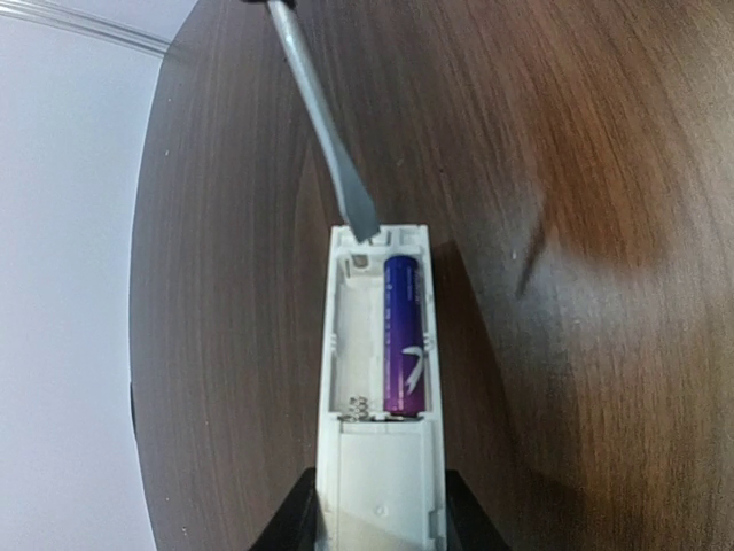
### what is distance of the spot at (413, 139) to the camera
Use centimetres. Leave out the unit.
14.1

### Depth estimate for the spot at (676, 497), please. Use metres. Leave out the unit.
0.070

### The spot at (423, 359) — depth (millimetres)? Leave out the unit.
92

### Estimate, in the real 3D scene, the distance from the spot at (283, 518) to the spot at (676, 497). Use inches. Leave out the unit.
3.9

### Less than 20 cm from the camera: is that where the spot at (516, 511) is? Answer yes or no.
yes

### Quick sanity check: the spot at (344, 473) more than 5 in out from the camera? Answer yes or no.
no

